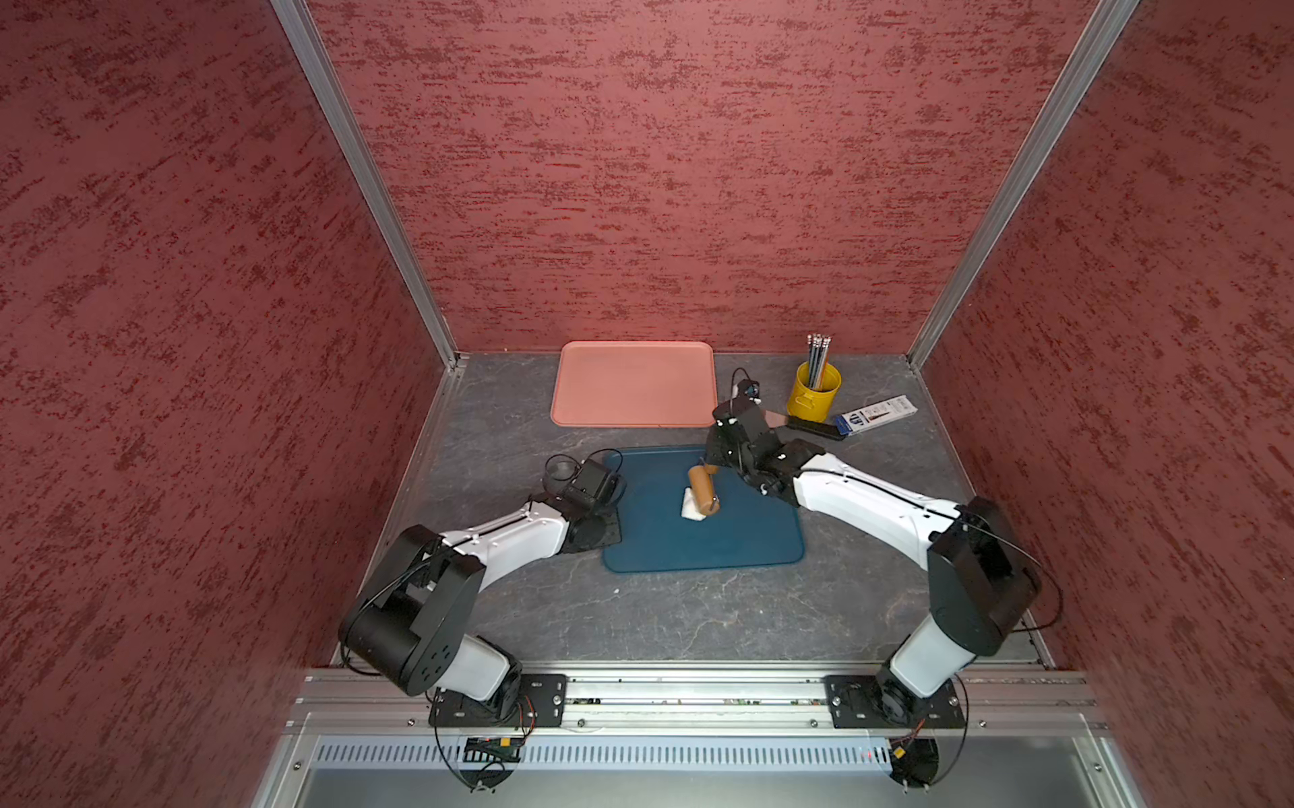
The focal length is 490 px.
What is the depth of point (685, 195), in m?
0.938
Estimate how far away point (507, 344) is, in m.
1.252
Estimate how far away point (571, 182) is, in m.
0.920
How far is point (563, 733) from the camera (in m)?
0.738
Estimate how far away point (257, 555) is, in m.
0.678
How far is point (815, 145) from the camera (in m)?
0.867
